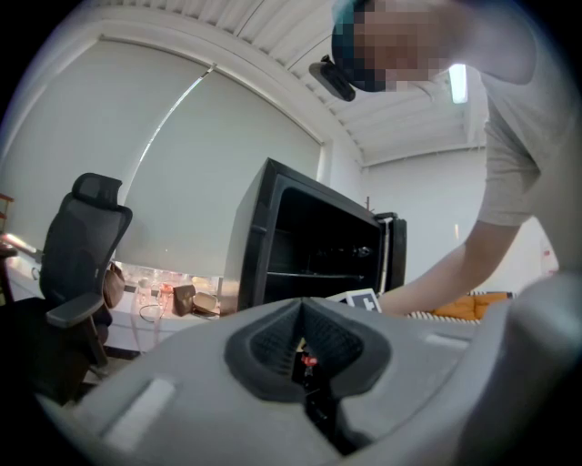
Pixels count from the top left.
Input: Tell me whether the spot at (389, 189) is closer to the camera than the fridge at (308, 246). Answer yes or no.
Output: no
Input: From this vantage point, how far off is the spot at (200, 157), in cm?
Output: Maybe 90.3 centimetres.
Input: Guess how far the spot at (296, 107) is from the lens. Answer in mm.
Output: It's about 1393 millimetres away.
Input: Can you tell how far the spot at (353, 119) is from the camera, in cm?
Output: Roughly 165.2 centimetres from the viewpoint.
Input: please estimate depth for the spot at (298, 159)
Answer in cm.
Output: I'd say 161.7 centimetres.
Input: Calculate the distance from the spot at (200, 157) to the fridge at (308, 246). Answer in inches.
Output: Somewhere around 43.1 inches.
